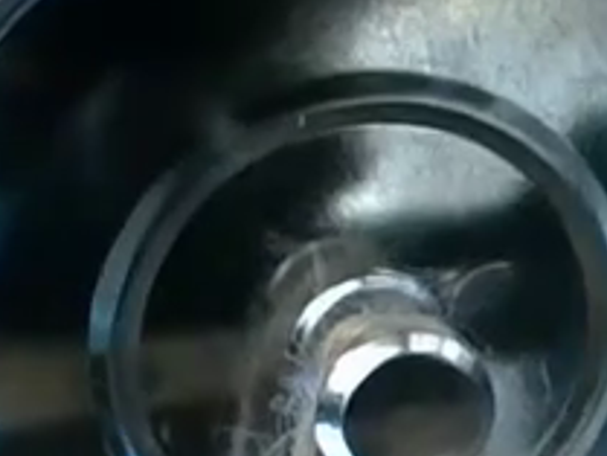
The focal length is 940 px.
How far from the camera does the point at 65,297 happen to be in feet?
0.25

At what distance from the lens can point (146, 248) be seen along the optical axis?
77mm

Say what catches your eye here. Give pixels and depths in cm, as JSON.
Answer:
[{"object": "squat silver holder", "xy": [384, 251], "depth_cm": 8.0}]

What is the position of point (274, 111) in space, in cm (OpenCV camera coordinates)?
(-0.3, -0.9, 7.6)

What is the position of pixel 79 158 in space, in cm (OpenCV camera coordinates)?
(-1.8, -0.6, 7.4)

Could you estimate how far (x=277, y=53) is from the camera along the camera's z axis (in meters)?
0.07

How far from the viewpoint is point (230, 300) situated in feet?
0.26

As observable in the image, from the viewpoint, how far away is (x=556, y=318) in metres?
0.09

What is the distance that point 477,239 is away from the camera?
0.08m

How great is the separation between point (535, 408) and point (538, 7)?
3.5cm

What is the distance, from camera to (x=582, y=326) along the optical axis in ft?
0.28

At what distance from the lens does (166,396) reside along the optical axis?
81 millimetres

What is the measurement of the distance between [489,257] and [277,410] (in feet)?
0.07

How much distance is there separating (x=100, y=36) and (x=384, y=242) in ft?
0.10
